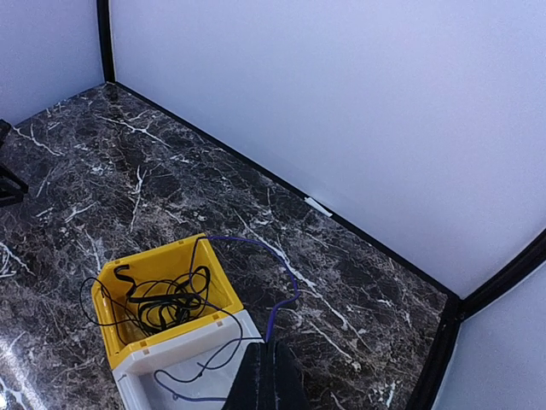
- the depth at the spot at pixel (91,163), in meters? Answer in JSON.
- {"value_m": 0.549}
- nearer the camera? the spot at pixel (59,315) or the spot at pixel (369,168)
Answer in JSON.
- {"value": "spot at pixel (59,315)"}
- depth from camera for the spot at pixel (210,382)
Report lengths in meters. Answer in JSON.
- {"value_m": 0.321}
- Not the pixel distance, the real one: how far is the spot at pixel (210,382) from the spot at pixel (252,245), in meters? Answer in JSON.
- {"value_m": 0.229}
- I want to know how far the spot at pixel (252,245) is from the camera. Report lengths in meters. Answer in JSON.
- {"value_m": 0.479}
